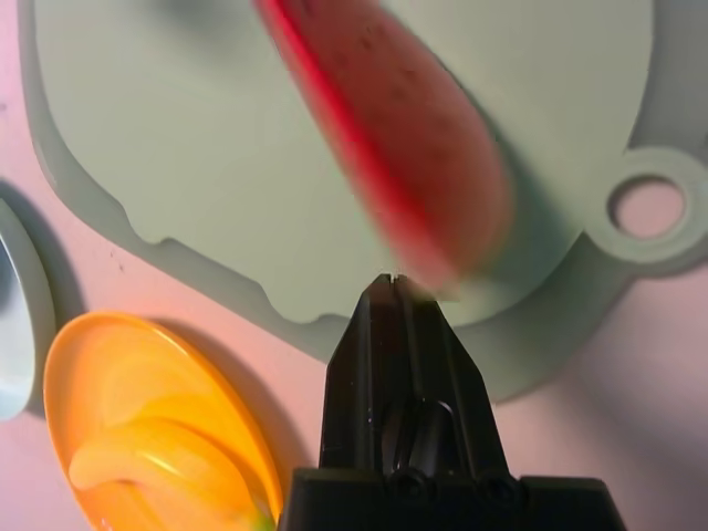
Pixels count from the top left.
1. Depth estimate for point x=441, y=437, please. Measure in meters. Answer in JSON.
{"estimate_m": 0.080}
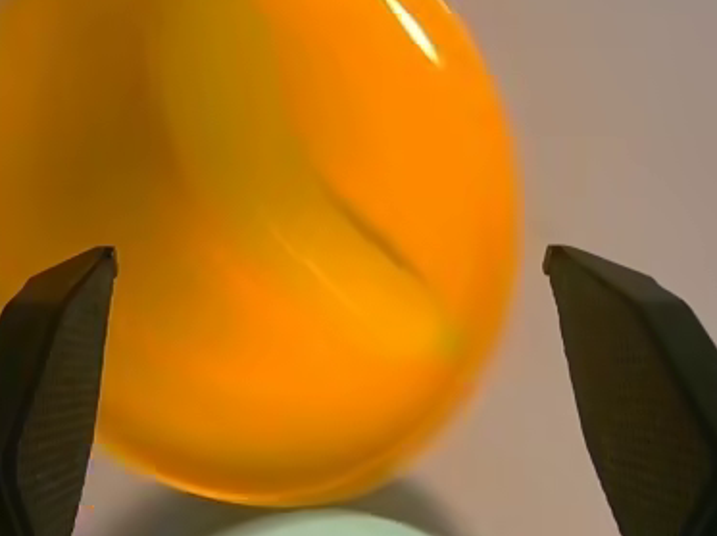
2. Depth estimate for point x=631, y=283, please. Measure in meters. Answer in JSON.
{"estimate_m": 0.113}
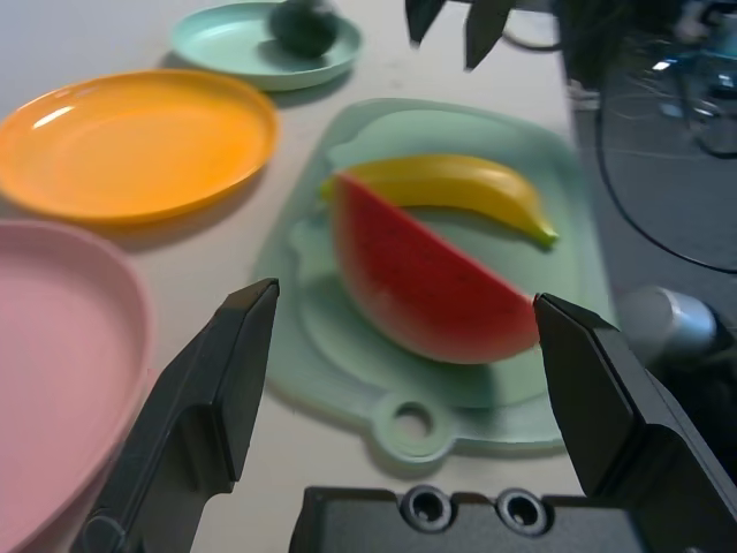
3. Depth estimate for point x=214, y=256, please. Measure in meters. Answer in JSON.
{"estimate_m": 0.294}
